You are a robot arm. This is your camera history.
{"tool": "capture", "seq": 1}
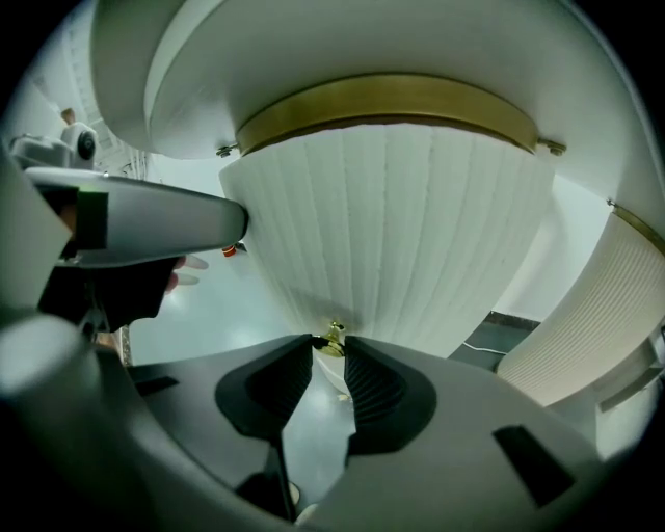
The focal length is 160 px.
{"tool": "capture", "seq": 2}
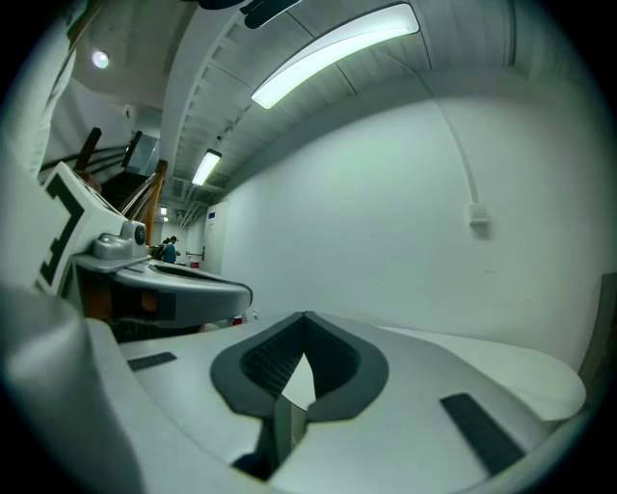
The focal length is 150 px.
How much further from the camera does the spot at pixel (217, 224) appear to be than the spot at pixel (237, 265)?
746 mm
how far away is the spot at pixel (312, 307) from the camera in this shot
1008 mm
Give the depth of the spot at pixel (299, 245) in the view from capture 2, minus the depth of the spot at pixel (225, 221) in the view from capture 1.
1080 mm
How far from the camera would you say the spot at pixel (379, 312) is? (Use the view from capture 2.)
713 mm
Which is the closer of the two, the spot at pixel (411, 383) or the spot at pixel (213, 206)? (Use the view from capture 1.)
the spot at pixel (411, 383)
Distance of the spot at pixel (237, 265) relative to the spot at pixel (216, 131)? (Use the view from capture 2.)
1846 mm
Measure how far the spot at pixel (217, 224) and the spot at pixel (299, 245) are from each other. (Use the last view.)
2318 mm
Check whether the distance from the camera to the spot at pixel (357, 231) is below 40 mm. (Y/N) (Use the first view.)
N
